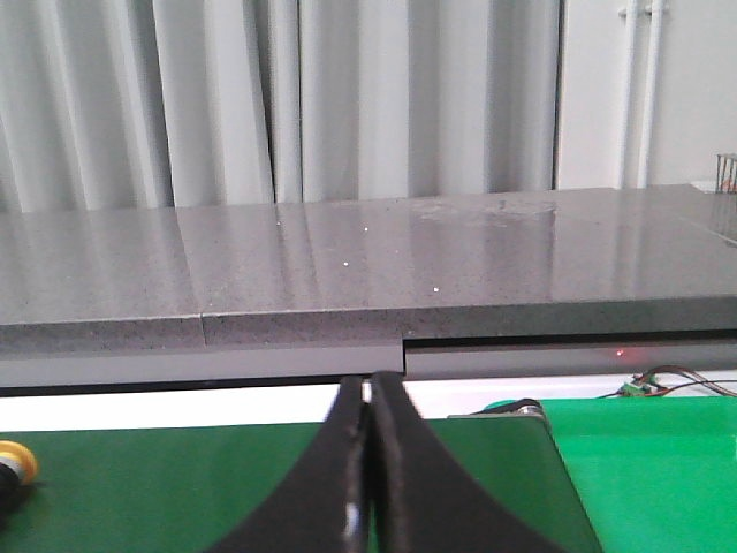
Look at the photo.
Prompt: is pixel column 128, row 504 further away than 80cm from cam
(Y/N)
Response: N

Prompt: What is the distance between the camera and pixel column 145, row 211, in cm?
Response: 118.5cm

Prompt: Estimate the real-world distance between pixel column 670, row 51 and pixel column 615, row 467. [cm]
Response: 93.0cm

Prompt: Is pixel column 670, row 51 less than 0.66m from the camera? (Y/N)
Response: N

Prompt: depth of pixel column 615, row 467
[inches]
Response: 19.3in

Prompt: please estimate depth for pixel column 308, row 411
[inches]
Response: 24.1in

